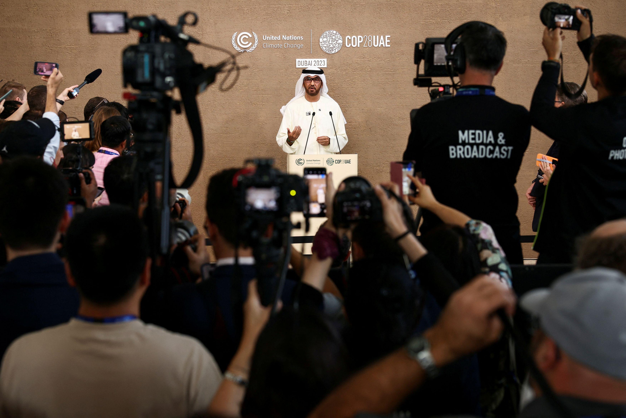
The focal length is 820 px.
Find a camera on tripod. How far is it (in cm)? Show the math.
Location: (432, 67)
Edge pixels: (429, 37), (437, 99)
Size in the image = √((437 - 429)² + (99 - 37)²) = 63 px
Actual size ≈ 24.3 cm
Distance = focal length · actual size / size in the image = 820 · 24.3 / 63 = 316.3 cm
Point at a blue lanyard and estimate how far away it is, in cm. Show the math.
Location: (107, 319)
Edge pixels: (76, 318), (136, 318)
Size in the image = 136 - 76 = 60 px
Actual size ≈ 14.8 cm
Distance = focal length · actual size / size in the image = 820 · 14.8 / 60 = 202.3 cm
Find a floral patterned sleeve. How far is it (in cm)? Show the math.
Location: (489, 251)
Edge pixels: (472, 219), (509, 286)
Size in the image = √((509 - 472)² + (286 - 219)²) = 77 px
Actual size ≈ 23.4 cm
Distance = focal length · actual size / size in the image = 820 · 23.4 / 77 = 249.2 cm
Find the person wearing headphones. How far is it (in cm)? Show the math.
Location: (472, 139)
Edge pixels: (465, 23), (510, 261)
Size in the image = √((510 - 465)² + (261 - 23)²) = 242 px
Actual size ≈ 88.3 cm
Distance = focal length · actual size / size in the image = 820 · 88.3 / 242 = 299.2 cm
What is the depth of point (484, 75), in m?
2.962
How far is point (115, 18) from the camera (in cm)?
252.9
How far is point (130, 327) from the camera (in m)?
1.998
